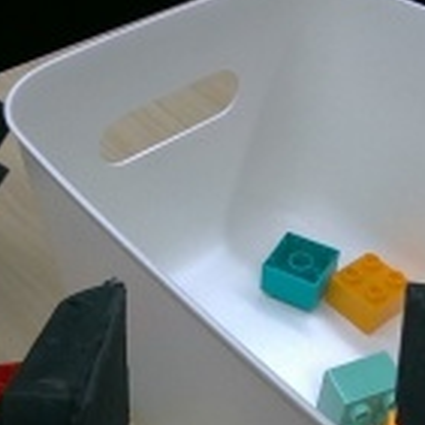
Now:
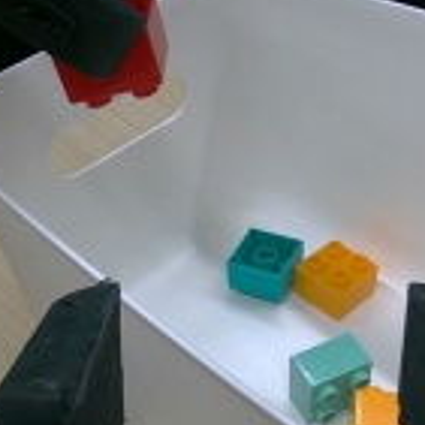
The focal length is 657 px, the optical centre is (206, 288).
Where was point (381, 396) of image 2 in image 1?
hidden
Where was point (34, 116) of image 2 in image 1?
[91, 100]
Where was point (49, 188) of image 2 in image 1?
[95, 174]
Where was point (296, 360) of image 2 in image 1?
[331, 374]
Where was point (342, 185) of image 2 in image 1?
[384, 198]
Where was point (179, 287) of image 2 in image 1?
[208, 284]
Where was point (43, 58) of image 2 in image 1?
[108, 43]
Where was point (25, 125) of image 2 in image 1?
[81, 109]
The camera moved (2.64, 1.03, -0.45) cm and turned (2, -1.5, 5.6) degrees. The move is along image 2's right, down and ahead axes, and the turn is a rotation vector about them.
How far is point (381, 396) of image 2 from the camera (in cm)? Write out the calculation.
In image 1: hidden, so can't triangulate
Depth by eye ≈ 27.4 cm
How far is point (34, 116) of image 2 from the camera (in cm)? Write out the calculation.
In image 1: (91, 100)
Lens distortion: small
With the camera's turn undone = (91, 100) rotated by (-2, 1.5, -5.6) degrees = (93, 136)
Parallax in x = 93 - 34 = 59 px
Pixels from centre = 93 - 206 = -113 px
Depth = (focal length · move right - pixels from centre · move ahead) / parallax = (657 · 2.64 - (-113) · (-0.45)) / 59 = (1734.48 - 50.85) / 59 = 1683.63 / 59 = 28.5 cm
